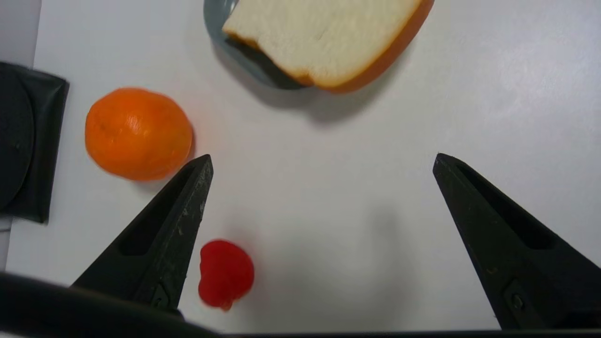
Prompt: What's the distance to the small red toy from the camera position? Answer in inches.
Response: 8.9 inches

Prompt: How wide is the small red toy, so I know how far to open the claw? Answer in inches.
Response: 1.6 inches

